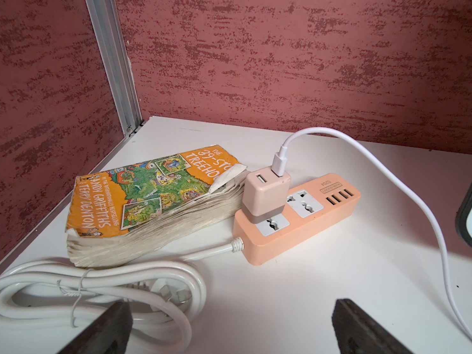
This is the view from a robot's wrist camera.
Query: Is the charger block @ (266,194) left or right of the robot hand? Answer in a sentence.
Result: Relative to the end effector, the charger block @ (266,194) falls on the right.
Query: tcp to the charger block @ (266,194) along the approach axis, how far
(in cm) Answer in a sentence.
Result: The charger block @ (266,194) lies ahead of the gripper tips, along the gripper axis, by 11.1 centimeters.
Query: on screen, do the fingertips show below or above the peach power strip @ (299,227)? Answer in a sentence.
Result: The fingertips appear below the peach power strip @ (299,227) in the image.
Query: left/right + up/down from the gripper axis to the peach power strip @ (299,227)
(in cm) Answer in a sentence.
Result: The alignment correction needed for the peach power strip @ (299,227) in the gripper's own frame is 6.9 centimeters right and 4.6 centimeters down.
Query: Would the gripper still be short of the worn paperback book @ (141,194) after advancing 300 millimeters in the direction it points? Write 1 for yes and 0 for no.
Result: 0
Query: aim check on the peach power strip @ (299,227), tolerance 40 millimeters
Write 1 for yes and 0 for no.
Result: 0
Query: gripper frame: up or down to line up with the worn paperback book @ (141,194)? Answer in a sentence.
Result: For pointing at the worn paperback book @ (141,194), the required vertical shift in the end effector's frame is down.
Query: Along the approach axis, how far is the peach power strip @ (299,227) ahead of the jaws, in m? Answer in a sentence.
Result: Along where the gripper points, the separation between its tips and the peach power strip @ (299,227) is 0.119 meters.
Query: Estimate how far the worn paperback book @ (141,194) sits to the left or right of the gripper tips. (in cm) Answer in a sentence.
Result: The lateral shift required before the jaws line up with the worn paperback book @ (141,194) is 10.5 centimeters left.
